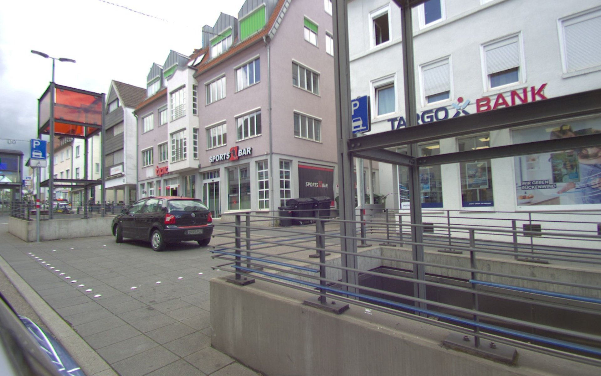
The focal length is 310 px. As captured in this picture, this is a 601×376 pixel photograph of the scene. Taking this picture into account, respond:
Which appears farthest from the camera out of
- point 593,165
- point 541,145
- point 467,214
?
point 593,165

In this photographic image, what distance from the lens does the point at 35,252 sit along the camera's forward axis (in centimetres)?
822

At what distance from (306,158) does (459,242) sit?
34.2 feet

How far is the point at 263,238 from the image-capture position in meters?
11.9

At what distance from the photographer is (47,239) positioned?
10.3 metres

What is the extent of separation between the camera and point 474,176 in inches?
416

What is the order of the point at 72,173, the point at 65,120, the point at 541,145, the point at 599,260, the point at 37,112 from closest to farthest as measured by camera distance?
the point at 541,145
the point at 599,260
the point at 65,120
the point at 37,112
the point at 72,173

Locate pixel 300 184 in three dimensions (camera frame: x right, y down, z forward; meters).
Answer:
(0.30, -0.15, 18.71)

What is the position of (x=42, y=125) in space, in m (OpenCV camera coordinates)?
(-10.16, -2.38, 12.50)

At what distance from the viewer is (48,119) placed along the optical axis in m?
11.8

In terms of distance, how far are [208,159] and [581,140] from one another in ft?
65.1

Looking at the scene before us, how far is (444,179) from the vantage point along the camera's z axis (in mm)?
11008

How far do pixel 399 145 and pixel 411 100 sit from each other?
8.28 m

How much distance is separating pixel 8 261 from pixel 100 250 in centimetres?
187

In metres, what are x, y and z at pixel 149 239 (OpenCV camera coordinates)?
(-3.95, 1.38, 8.46)

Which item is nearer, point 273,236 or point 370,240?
point 370,240

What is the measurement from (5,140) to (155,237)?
38132 millimetres

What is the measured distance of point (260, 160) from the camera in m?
17.8

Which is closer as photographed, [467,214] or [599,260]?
[467,214]

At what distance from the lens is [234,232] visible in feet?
46.4

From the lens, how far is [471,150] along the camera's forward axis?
375 cm

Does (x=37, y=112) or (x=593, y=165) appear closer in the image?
(x=593, y=165)

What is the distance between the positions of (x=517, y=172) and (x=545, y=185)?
0.80m
